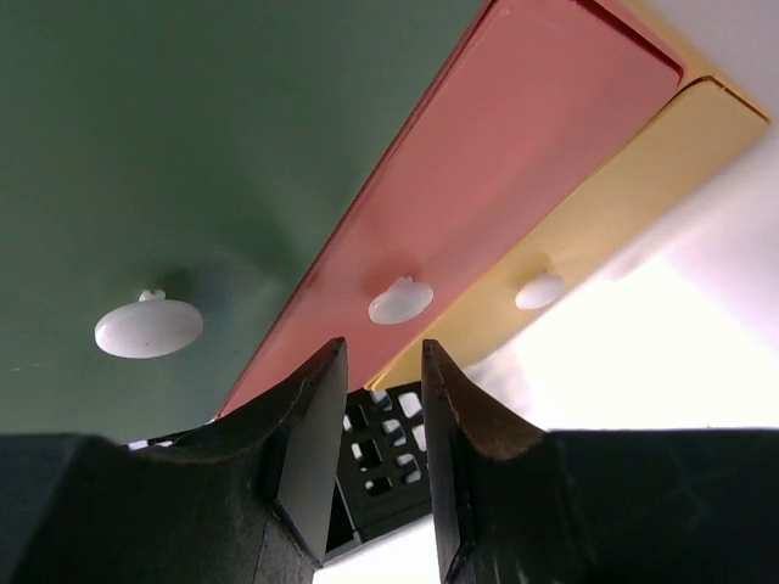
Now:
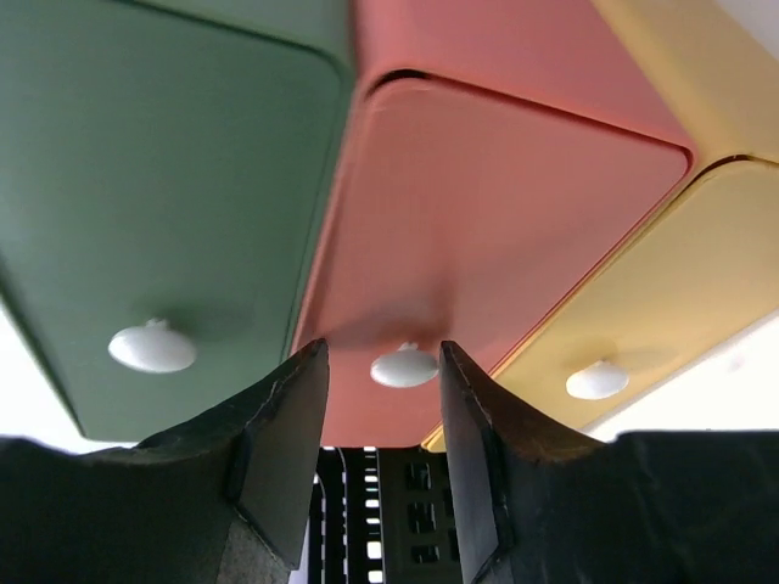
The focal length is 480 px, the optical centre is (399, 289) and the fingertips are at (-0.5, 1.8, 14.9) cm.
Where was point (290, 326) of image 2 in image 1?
[290, 279]
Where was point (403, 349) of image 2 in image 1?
[398, 283]
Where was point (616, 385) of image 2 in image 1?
[553, 293]
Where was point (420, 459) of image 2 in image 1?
[357, 400]
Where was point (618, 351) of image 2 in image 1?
[553, 262]
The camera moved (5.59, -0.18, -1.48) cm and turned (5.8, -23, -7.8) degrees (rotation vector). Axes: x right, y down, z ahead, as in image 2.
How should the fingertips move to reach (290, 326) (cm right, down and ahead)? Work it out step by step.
In image 1: (290, 279)
Lens distortion: small
With the camera's turn undone = (290, 279) rotated by (-5.8, 23, 7.8) degrees = (484, 327)
Parallax in x = 484 - 290 = 194 px
Pixels from centre = 484 - 399 = 85 px
Depth = (focal length * move right - pixels from centre * move ahead) / parallax = (480 * 5.59 - 85 * (-1.48)) / 194 = (2683.2 - (-125.8)) / 194 = 2809 / 194 = 14.5 cm
Right of the camera = (x - centre x) * depth / focal length = (290 - 399) * 14.5 / 480 = -3.3 cm
Down from the camera = (y - centre y) * depth / focal length = (326 - 289) * 14.5 / 480 = 1.1 cm
Offset = (right, down, depth) - fingertips = (-3.3, 1.1, 14.5) - (-0.5, 1.8, 14.9) = (-2.8, -0.7, -0.4) cm
Between the fingers? maybe
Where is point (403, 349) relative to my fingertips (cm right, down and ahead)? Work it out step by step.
In image 1: (398, 283)
Lens distortion: small
With the camera's turn undone = (398, 283) rotated by (-5.8, 23, 7.8) degrees = (599, 348)
Parallax in x = 599 - 403 = 196 px
Pixels from centre = 599 - 399 = 200 px
Depth = (focal length * move right - pixels from centre * move ahead) / parallax = (480 * 5.59 - 200 * (-1.48)) / 196 = (2683.2 - (-296)) / 196 = 2979.2 / 196 = 15.2 cm
Right of the camera = (x - centre x) * depth / focal length = (403 - 399) * 15.2 / 480 = 0.1 cm
Down from the camera = (y - centre y) * depth / focal length = (349 - 289) * 15.2 / 480 = 1.9 cm
Offset = (right, down, depth) - fingertips = (0.1, 1.9, 15.2) - (-0.5, 1.8, 14.9) = (0.6, 0.1, 0.3) cm
Between the fingers? yes
